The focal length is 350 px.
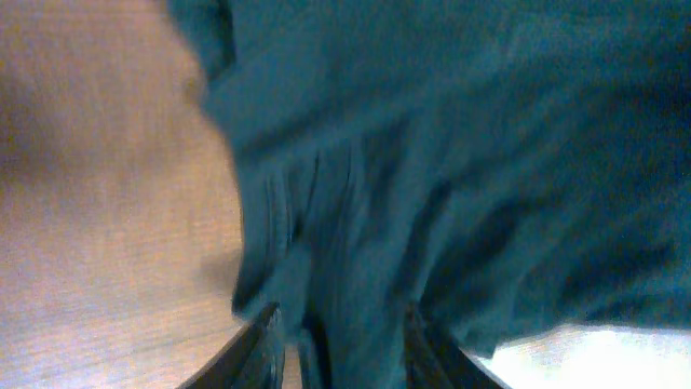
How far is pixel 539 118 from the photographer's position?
210 mm

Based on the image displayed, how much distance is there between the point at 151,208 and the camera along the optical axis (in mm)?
163

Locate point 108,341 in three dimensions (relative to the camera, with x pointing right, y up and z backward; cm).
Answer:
(-10.9, -6.7, -15.8)

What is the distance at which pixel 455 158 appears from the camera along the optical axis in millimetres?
199

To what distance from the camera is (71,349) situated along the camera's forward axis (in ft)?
0.510

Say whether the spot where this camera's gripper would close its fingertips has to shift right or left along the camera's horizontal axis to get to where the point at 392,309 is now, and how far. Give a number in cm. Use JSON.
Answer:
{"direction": "right", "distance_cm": 2.6}

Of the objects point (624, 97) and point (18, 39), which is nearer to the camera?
point (18, 39)

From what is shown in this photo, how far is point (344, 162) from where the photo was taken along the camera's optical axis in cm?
18.6

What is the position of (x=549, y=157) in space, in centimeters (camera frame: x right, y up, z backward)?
(12.3, 2.3, -21.1)

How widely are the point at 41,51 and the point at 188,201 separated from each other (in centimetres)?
9.1

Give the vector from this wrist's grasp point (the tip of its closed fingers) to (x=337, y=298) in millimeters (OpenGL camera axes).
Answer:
(-4, -20, -87)

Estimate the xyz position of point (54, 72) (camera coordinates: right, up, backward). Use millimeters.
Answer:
(-130, 55, -155)

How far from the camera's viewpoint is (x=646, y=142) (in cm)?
22.1

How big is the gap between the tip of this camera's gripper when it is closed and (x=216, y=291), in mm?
97

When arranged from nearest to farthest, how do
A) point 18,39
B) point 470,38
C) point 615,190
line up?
point 18,39 → point 470,38 → point 615,190

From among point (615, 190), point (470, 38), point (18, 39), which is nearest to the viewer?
point (18, 39)

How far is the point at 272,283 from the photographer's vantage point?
0.175 metres

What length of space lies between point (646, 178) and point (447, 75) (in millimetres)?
147

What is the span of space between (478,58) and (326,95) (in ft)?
0.296

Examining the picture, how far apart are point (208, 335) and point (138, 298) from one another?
36mm

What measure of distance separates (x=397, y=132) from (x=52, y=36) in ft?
0.548

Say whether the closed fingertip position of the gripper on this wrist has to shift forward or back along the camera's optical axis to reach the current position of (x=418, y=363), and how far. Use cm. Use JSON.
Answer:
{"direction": "back", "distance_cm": 3.1}

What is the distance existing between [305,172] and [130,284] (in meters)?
0.097

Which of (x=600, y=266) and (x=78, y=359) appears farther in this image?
(x=600, y=266)

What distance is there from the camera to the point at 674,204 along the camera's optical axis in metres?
0.220

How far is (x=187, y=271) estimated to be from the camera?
166mm

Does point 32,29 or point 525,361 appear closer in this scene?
point 32,29
